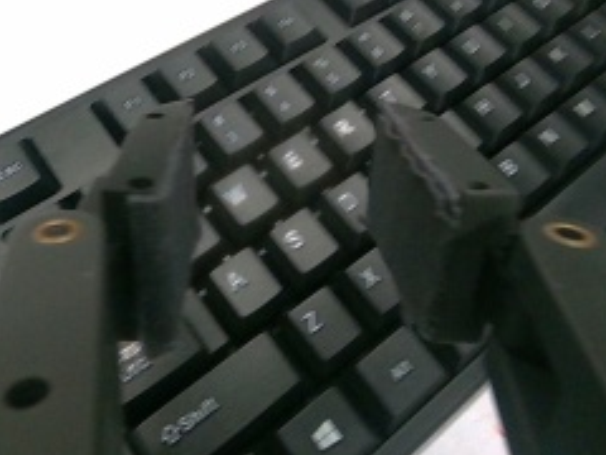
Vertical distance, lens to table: 14.7 centimetres.
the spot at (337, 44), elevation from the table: 1.8 centimetres.
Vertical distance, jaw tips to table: 5.4 centimetres.
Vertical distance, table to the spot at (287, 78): 2.1 centimetres.
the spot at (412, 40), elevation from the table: 2.0 centimetres.
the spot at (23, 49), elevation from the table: 0.0 centimetres.
